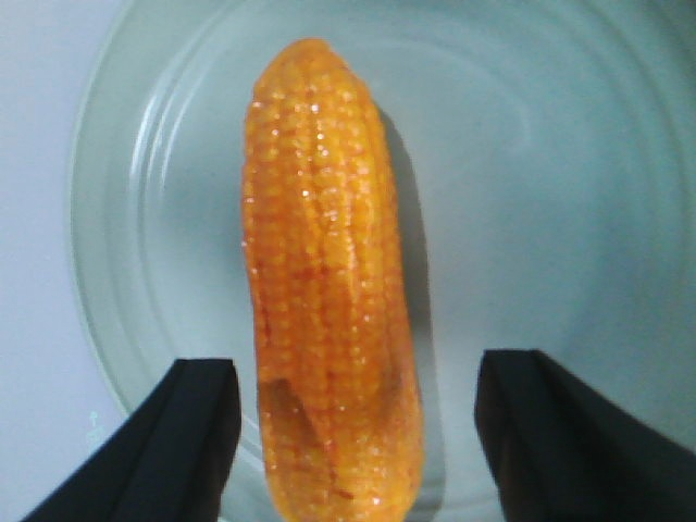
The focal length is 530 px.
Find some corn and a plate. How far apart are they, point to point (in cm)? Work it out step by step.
Corn: at (339, 397), depth ≈ 13.5 cm
Plate: at (539, 119), depth ≈ 14.3 cm
Gap across the image ≈ 8.9 cm
Depth gap = 14.3 − 13.5 = 0.8 cm
Straight-line distance = √(gap across the image² + depth gap²) = √(8.9² + 0.8²) = 8.9 cm
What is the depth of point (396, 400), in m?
0.138
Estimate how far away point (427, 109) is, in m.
0.155
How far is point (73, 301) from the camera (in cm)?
22.9
